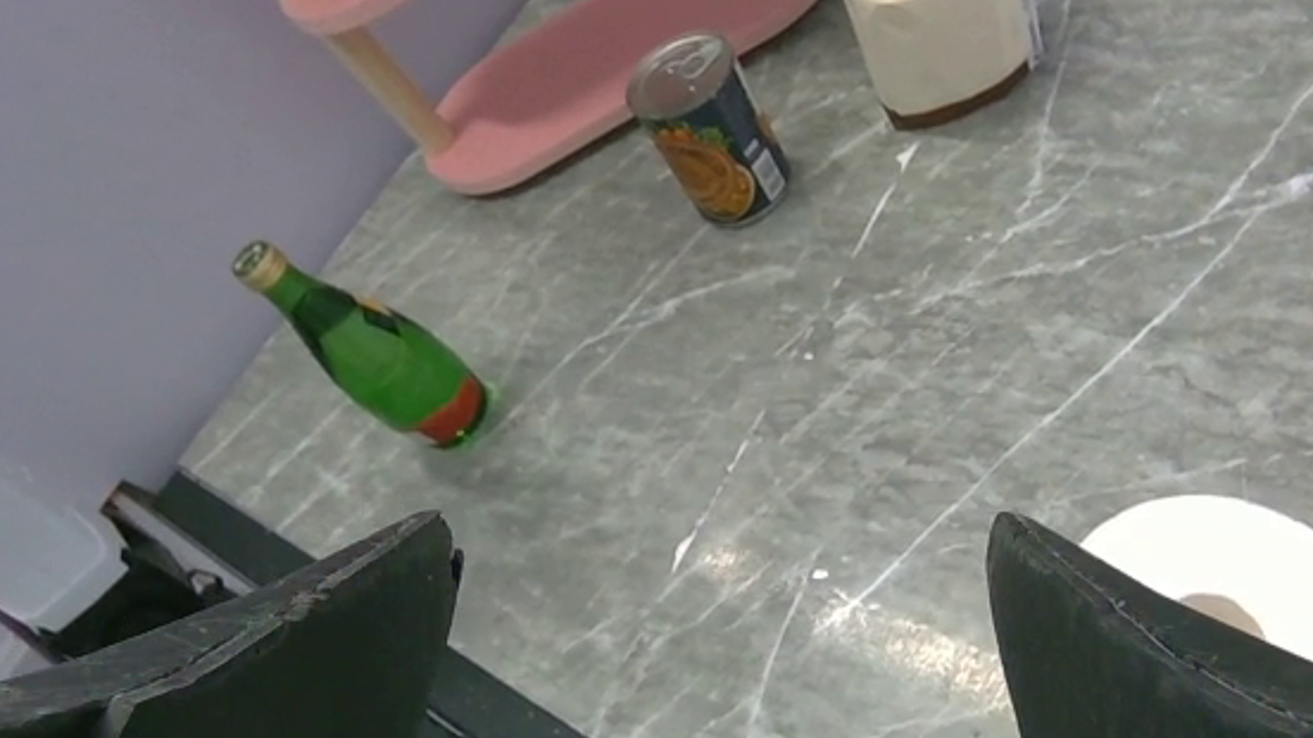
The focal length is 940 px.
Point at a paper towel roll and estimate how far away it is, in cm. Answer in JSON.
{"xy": [1204, 551], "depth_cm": 33.1}
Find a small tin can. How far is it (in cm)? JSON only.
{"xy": [688, 94], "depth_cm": 57.6}
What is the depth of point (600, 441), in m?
0.609
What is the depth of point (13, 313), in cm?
69.7
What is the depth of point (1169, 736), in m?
0.085
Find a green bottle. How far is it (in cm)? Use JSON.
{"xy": [381, 355], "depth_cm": 58.7}
